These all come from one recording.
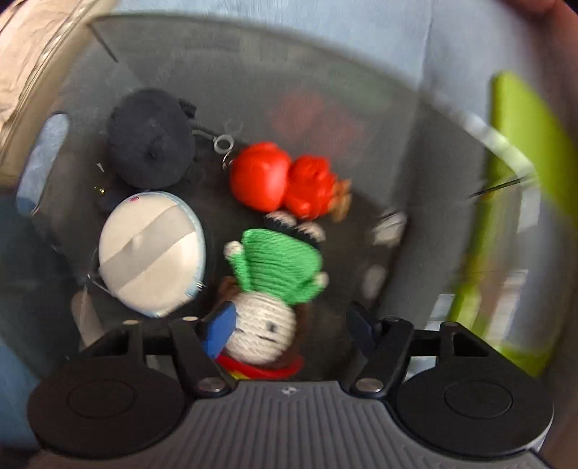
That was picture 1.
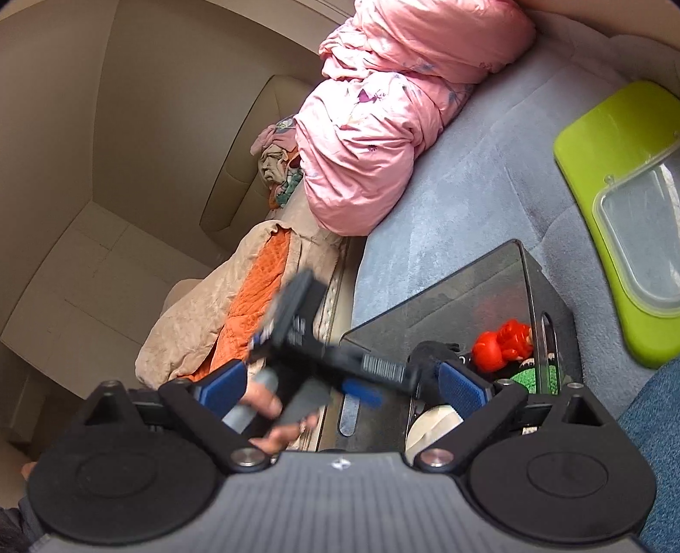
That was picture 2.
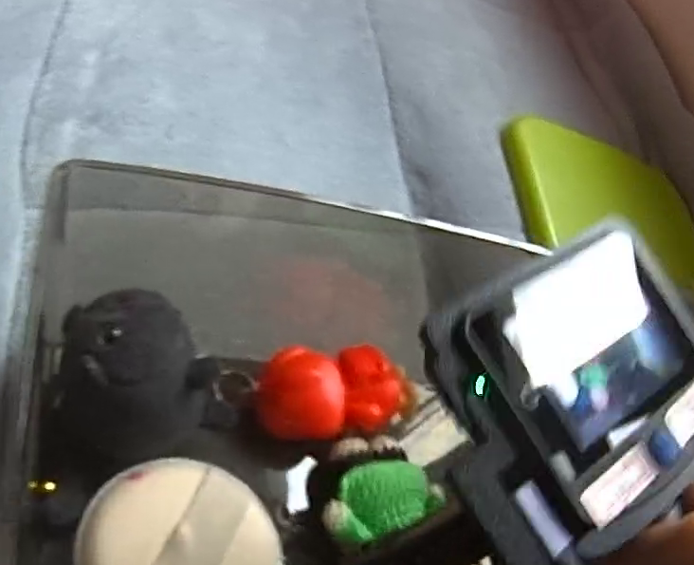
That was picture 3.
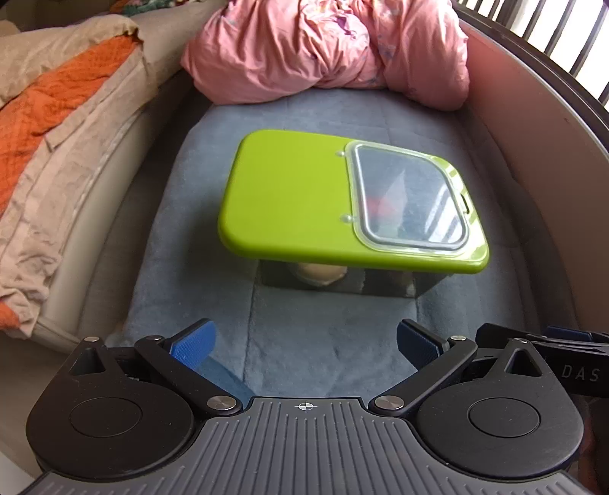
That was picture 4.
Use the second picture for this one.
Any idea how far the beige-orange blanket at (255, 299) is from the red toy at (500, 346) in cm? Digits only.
81.0
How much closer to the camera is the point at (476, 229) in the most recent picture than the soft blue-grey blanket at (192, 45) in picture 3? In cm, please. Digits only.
17.8
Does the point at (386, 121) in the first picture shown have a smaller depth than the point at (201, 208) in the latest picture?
Yes.
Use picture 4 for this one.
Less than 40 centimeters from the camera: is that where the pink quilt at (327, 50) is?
No.
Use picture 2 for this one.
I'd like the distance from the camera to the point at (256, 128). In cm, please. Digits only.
201.7
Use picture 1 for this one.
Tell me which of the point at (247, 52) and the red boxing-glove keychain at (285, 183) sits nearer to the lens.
red boxing-glove keychain at (285, 183)
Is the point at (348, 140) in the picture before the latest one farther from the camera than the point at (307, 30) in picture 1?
Yes.
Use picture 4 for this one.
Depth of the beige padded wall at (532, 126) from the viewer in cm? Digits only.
50.3
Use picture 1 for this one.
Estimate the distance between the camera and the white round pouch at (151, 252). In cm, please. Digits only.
18.0
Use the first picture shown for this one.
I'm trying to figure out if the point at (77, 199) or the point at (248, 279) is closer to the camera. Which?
point at (248, 279)
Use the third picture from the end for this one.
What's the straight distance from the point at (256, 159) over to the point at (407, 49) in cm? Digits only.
152.2
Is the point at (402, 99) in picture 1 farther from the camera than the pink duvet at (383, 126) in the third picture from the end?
No.
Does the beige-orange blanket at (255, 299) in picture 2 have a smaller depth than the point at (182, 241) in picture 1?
No.
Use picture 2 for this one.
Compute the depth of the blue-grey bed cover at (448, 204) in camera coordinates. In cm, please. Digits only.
63.5
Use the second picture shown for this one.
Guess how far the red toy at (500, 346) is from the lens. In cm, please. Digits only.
34.6
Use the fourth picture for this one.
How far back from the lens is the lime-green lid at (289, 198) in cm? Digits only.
34.5
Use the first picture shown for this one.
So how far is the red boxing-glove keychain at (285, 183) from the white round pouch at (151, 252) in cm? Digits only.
11.0
